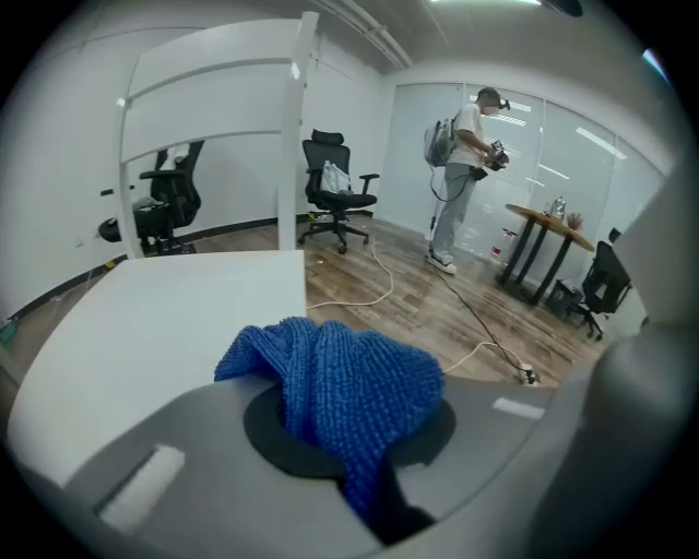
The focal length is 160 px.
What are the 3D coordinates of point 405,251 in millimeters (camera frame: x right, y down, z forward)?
(619, -245, 1609)

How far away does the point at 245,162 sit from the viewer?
1332 millimetres

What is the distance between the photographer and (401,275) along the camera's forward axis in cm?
117.3

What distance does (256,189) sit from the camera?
1564mm

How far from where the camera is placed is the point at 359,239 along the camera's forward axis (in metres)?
1.73

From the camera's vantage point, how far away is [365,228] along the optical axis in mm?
2169

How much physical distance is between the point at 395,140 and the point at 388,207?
1.17 metres

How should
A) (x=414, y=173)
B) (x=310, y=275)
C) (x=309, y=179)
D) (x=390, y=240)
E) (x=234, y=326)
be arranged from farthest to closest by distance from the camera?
(x=414, y=173) > (x=390, y=240) > (x=309, y=179) > (x=310, y=275) > (x=234, y=326)

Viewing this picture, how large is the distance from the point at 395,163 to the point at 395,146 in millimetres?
286

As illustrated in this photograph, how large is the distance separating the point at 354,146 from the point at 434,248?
1.94 metres

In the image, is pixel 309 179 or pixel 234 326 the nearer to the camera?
pixel 234 326

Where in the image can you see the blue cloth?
(333, 383)

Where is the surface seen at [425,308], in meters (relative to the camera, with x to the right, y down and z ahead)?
(0.460, 0.188, 0.877)

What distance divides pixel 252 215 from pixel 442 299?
2010 mm

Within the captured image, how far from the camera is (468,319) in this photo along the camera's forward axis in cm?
83.1

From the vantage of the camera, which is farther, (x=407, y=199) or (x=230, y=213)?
(x=407, y=199)

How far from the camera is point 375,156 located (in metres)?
2.38

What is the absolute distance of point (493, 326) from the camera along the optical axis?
2.575ft
